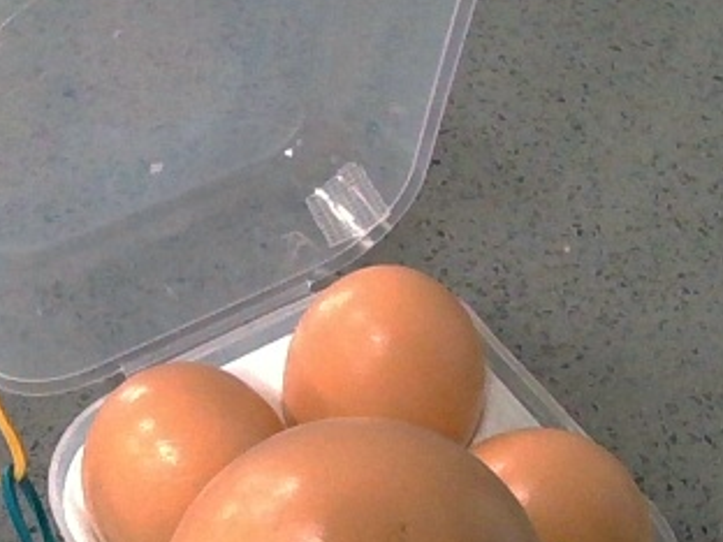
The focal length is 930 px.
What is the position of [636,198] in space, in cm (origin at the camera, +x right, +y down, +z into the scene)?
(8.5, -2.2, 30.5)

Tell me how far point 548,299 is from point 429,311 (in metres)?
0.09

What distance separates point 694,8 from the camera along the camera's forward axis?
38.4cm

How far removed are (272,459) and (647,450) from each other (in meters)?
0.17

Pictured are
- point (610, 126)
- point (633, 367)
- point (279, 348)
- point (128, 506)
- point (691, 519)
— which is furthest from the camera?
point (610, 126)

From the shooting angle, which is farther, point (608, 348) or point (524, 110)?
point (524, 110)

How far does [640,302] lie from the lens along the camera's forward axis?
275 millimetres

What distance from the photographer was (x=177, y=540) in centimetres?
9.0

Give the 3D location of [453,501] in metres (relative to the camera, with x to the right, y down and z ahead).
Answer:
(0.009, 0.022, 0.087)

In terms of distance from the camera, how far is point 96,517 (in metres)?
0.17

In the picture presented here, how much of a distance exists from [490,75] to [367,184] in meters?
0.14

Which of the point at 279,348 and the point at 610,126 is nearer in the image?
the point at 279,348

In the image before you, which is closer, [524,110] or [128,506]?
[128,506]

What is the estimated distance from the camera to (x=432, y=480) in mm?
88

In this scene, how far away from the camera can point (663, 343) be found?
26.4cm

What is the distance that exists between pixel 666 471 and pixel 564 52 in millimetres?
178

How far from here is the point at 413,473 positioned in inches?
3.47

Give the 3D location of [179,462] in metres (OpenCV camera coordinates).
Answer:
(-0.032, 0.034, 0.160)

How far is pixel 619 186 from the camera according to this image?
308 mm

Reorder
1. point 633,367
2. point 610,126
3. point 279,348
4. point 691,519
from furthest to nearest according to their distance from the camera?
point 610,126, point 633,367, point 691,519, point 279,348

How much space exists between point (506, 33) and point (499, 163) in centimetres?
7.5

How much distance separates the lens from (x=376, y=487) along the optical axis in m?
0.09

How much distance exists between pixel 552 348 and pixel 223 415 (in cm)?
12.0
